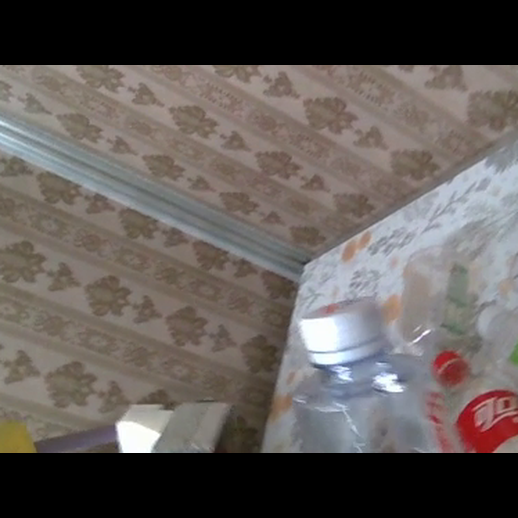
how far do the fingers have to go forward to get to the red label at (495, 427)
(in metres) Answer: 0.215 m
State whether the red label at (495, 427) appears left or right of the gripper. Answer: right
